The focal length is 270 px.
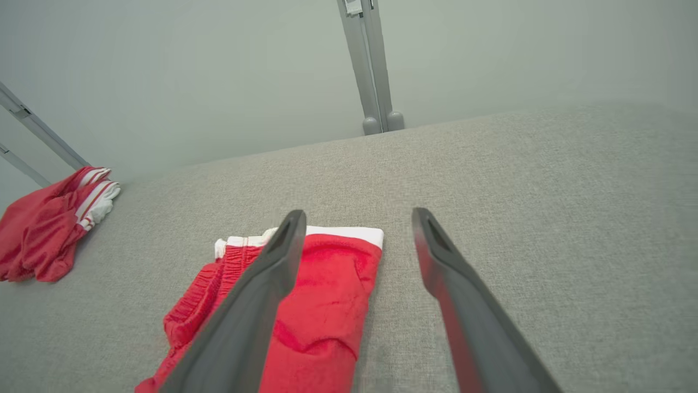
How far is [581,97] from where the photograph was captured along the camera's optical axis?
1.984ft

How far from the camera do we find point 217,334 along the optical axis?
0.059 metres

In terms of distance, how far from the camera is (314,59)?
59.8cm

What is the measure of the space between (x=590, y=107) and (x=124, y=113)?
103.7 centimetres

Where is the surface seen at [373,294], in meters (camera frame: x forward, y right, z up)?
(0.225, 0.022, -0.082)

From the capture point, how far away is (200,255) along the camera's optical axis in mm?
301

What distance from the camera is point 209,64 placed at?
0.621 meters

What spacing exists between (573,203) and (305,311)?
0.837ft

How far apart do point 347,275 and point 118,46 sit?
786 mm

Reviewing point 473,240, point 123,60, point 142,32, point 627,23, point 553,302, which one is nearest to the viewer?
point 553,302

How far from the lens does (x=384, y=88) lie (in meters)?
0.642

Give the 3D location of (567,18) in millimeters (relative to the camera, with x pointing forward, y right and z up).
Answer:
(499, 436, 352)

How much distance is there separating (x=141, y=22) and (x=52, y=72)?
1.104 ft

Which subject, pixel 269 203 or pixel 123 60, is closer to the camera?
pixel 269 203

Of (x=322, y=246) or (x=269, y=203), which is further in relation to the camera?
(x=269, y=203)

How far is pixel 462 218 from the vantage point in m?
0.256

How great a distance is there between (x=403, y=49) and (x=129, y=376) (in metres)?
0.673

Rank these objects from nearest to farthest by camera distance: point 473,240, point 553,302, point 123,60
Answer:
point 553,302 < point 473,240 < point 123,60

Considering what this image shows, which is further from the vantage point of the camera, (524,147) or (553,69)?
(553,69)

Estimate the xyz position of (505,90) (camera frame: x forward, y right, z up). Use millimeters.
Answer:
(617, 373, 249)

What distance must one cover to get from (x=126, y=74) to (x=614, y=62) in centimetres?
114.0

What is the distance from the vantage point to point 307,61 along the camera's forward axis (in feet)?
1.976

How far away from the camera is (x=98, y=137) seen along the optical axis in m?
0.795
